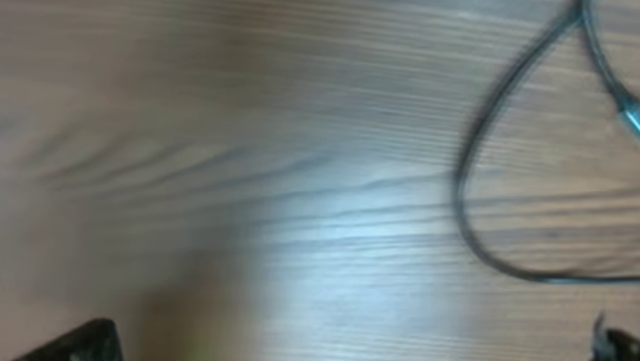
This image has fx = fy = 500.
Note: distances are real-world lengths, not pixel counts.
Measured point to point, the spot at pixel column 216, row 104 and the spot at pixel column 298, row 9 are 6.5 cm apart.
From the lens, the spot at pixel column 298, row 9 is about 23.6 cm away.
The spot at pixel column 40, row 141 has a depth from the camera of 28.0 cm.
